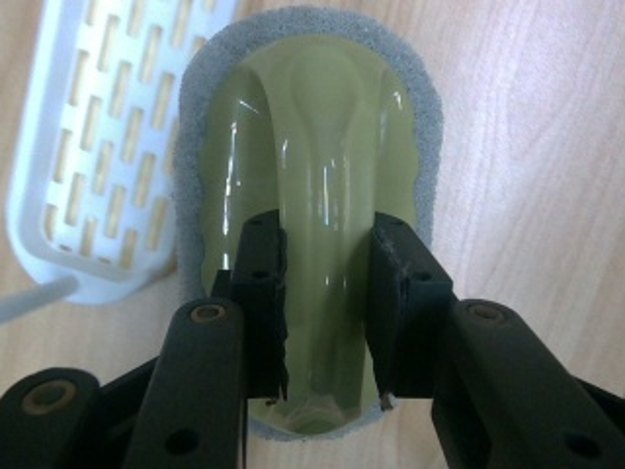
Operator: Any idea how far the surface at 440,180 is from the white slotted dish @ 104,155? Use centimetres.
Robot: 13.6 centimetres
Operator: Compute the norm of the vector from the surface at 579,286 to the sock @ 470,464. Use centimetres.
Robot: This photo doesn't show any sock.
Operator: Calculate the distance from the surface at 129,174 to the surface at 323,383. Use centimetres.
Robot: 11.8 centimetres
